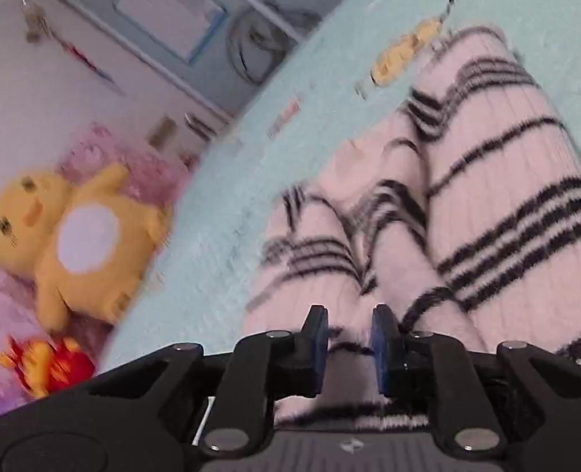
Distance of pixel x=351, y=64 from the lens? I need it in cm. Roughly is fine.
around 54 cm
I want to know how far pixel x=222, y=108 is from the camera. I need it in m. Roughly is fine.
around 2.42 m
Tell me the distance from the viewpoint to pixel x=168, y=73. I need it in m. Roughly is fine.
around 2.31 m
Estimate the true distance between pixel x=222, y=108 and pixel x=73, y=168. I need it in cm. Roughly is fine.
around 112 cm
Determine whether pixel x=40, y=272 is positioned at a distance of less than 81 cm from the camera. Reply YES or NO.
NO
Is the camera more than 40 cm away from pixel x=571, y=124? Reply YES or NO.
NO
